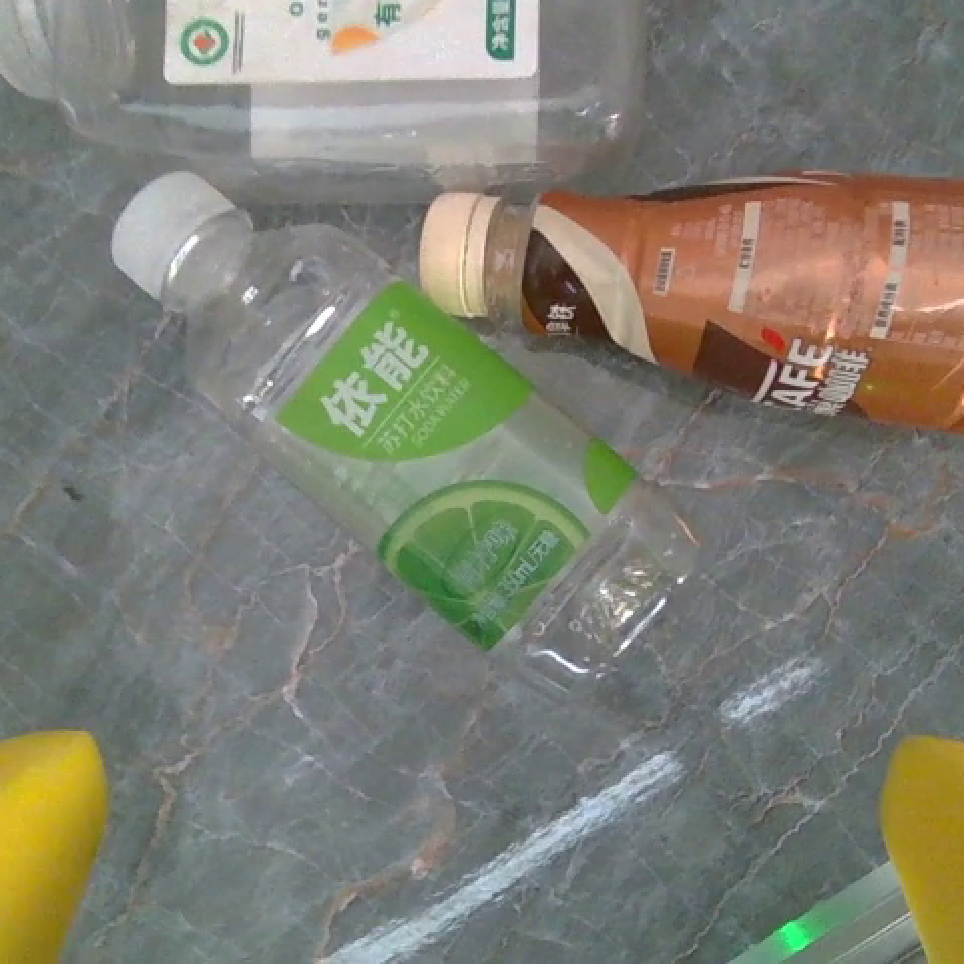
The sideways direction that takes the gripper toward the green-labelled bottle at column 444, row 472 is left.
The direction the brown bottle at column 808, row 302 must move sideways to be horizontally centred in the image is left.
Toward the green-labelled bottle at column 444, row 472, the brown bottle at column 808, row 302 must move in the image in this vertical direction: down.
